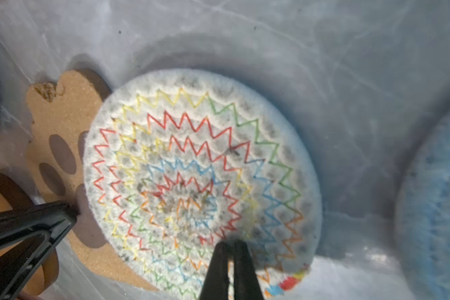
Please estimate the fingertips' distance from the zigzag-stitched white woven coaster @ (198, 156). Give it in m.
0.042 m
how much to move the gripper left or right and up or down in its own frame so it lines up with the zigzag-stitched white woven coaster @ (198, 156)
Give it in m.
0.012 m to the left, 0.039 m up
